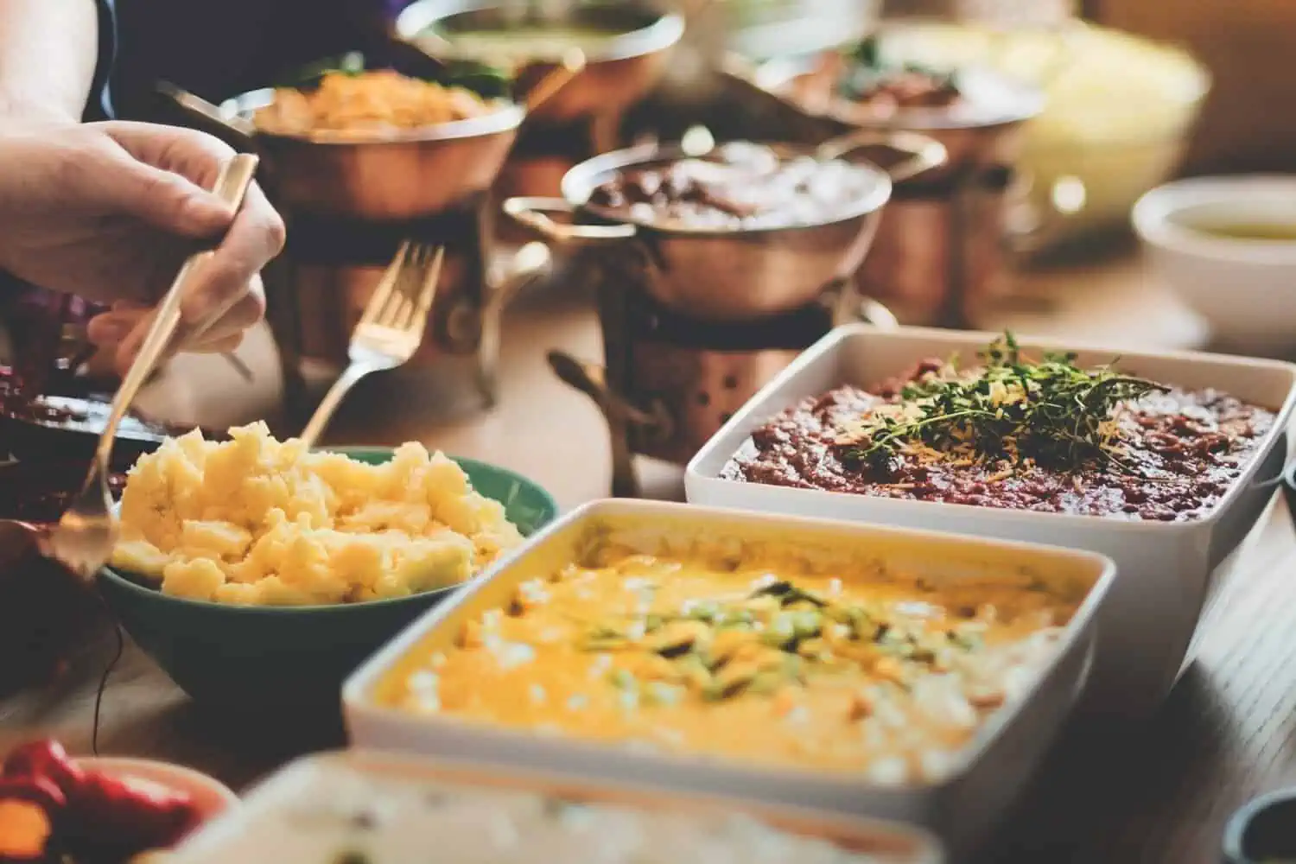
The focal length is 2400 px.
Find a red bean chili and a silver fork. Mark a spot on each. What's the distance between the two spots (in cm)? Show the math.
Red bean chili: at (1130, 490), depth ~ 99.1 cm
Silver fork: at (96, 500), depth ~ 94.3 cm
Difference in the image plane ~ 41.6 cm
Depth difference = 99.1 - 94.3 = 4.8 cm
Straight-line distance = sqrt(difference in the image plane**2 + depth difference**2) = sqrt(41.6**2 + 4.8**2) = 41.9 cm
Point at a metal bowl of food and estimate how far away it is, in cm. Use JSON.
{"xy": [733, 217], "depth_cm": 125.6}
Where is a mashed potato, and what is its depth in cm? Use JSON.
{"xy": [302, 521], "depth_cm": 96.1}
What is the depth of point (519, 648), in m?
0.865
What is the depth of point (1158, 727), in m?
0.966
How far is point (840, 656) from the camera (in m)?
0.860
